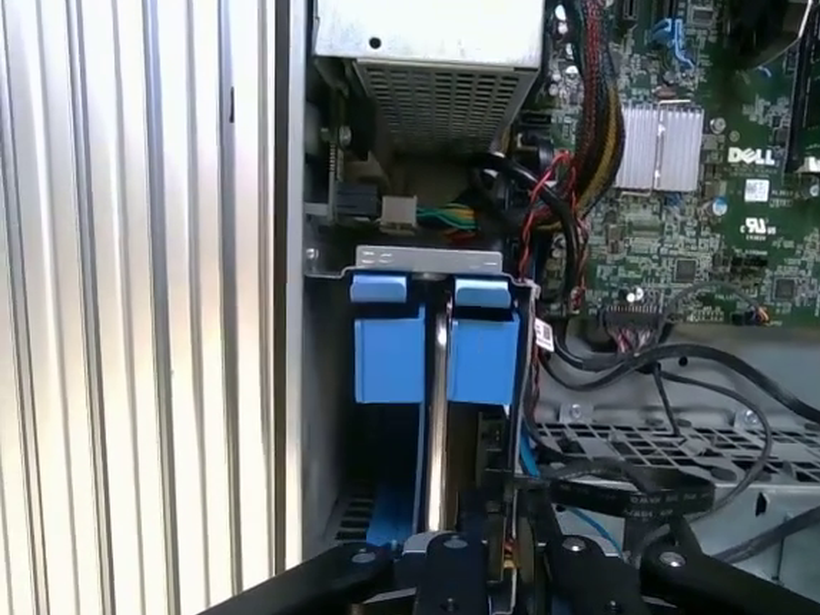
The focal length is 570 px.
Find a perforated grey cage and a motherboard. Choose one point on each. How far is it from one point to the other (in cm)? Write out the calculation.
Perforated grey cage: pixel (447, 57), depth: about 15.5 cm
Motherboard: pixel (812, 235), depth: about 31.3 cm
Offset across the image: about 20.2 cm
Depth offset = 31.3 - 15.5 = 15.8 cm
Straight-line distance = sqrt(offset across the image^2 + depth offset^2) = sqrt(20.2^2 + 15.8^2) = 25.6 cm
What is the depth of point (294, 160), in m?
0.15
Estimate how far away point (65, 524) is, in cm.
33.5
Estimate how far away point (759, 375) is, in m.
0.33
